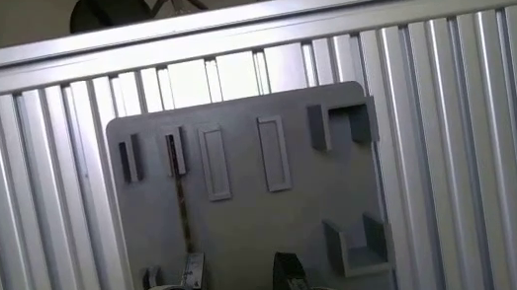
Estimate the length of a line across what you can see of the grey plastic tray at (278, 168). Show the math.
Actual size ≈ 20.7 cm
Opposite edges: (127, 249), (380, 209)
Apparent size = √((380 - 127)² + (249 - 209)²) = 256 px
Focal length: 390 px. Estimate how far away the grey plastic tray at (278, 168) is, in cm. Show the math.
Depth = focal length × actual size / apparent size = 390 × 20.7 / 256 = 31.5 cm
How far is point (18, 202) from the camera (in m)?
0.32
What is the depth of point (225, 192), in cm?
30.4
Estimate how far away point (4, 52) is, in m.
0.31
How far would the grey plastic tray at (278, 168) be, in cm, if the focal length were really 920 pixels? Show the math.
Depth = focal length × actual size / apparent size = 920 × 20.7 / 256 = 74.4 cm
